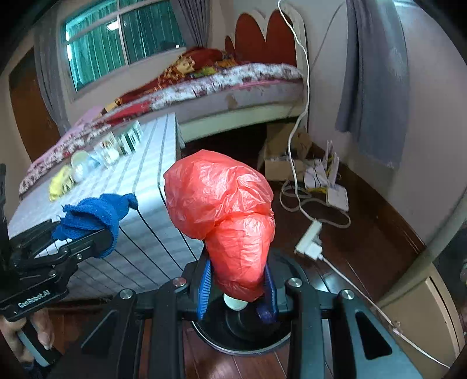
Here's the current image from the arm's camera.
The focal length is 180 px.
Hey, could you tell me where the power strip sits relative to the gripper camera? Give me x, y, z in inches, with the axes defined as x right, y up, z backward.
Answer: (9.8, -5.8, -21.7)
